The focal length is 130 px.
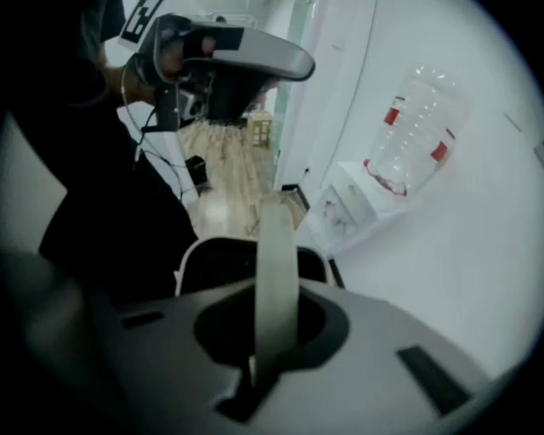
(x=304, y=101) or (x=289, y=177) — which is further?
(x=289, y=177)

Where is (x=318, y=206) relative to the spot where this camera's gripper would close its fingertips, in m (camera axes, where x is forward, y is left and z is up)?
(0.585, -0.256, 0.099)

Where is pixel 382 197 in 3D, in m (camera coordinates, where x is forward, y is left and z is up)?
(0.396, -0.407, 0.066)

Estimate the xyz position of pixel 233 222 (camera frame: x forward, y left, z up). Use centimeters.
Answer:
(116.0, 37.5, -6.5)

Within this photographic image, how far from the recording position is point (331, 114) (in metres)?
0.75

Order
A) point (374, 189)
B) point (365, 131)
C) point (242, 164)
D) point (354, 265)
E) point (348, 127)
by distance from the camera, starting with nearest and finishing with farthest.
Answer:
point (374, 189)
point (365, 131)
point (348, 127)
point (354, 265)
point (242, 164)

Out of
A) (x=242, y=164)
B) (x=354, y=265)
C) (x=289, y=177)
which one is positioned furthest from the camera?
(x=242, y=164)

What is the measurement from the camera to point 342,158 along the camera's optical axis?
0.78m

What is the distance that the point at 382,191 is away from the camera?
40.8 centimetres

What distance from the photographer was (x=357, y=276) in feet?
2.54

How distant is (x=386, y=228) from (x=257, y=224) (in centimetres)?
98.5

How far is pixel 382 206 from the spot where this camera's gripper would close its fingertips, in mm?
483

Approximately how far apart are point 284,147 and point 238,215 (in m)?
0.75

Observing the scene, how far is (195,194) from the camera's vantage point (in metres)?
1.19

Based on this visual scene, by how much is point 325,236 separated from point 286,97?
3.426 ft

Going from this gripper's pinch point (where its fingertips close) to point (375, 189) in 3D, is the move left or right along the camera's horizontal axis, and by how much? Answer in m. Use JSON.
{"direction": "right", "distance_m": 0.401}

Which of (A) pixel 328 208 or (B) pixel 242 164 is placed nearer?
(A) pixel 328 208

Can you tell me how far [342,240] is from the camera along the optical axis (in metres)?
0.54

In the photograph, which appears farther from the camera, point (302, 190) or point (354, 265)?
point (302, 190)

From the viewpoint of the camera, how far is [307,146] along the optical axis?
3.429 feet

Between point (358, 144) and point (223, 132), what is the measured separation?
97.40 inches

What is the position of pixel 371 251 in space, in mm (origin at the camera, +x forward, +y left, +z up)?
(664, -599, -222)

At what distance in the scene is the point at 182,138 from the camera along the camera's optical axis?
6.353 feet

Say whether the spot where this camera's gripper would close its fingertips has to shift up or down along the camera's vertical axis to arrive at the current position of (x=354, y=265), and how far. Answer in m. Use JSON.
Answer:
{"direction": "down", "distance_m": 0.309}

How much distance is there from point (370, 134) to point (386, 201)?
1.443 feet

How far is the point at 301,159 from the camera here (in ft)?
3.78

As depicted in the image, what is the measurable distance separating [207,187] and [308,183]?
110.5cm
